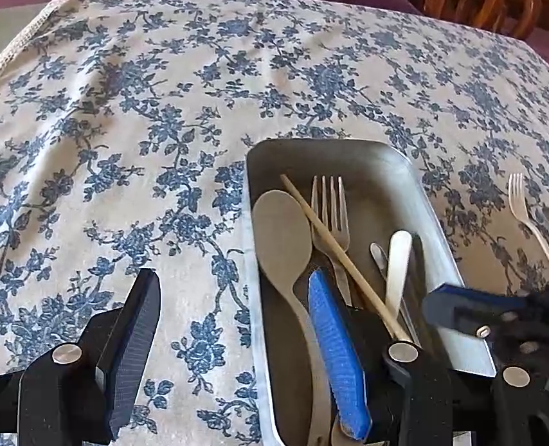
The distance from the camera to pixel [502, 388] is 6.8 cm.
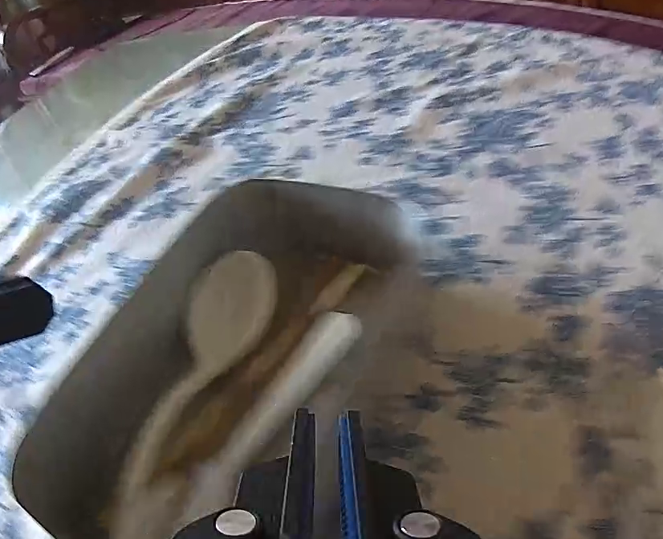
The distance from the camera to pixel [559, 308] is 24.4 cm.
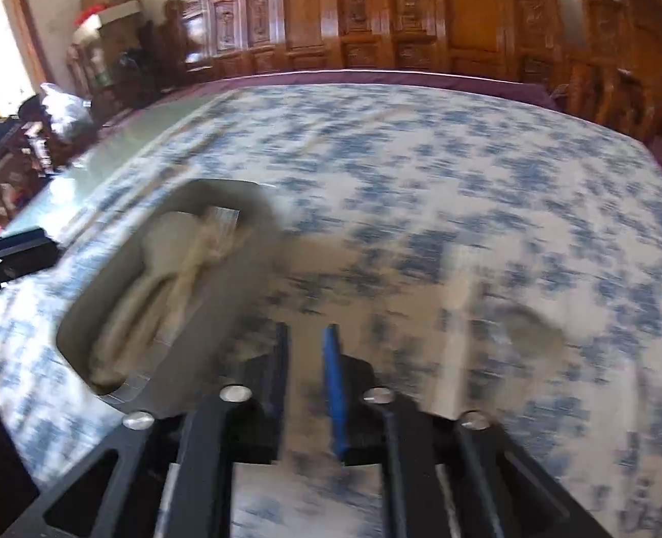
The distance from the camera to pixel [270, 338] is 22.0 cm.
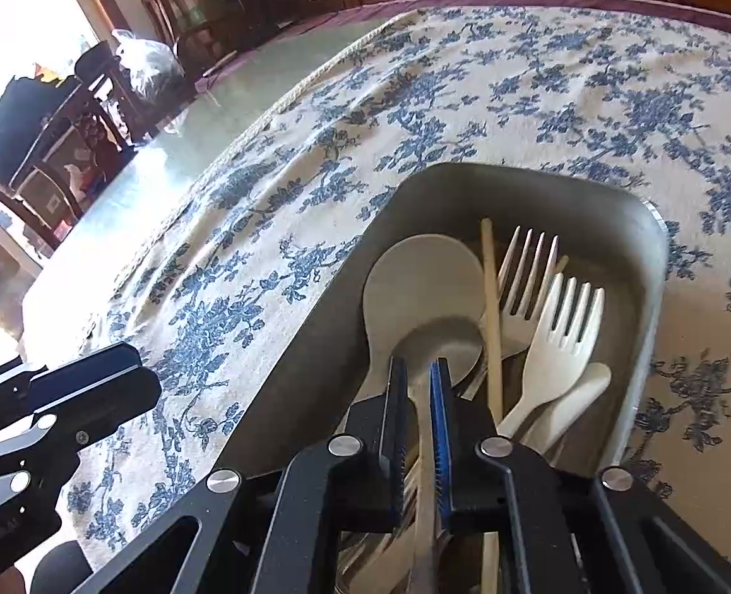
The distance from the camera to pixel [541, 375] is 13.5 cm.
